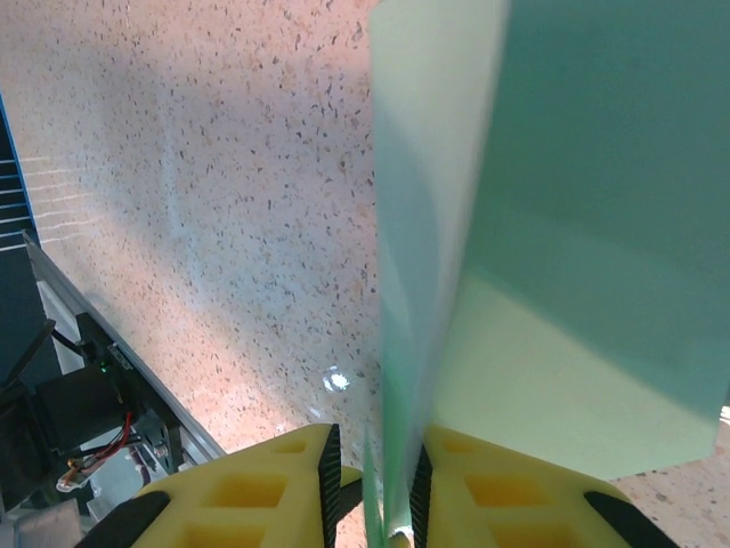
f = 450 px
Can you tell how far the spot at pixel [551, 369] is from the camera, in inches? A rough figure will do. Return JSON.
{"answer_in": 5}

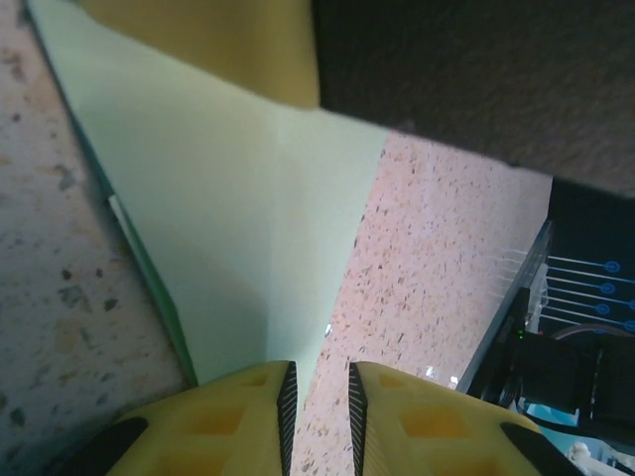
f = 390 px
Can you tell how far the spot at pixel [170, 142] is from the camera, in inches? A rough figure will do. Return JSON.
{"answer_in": 3}

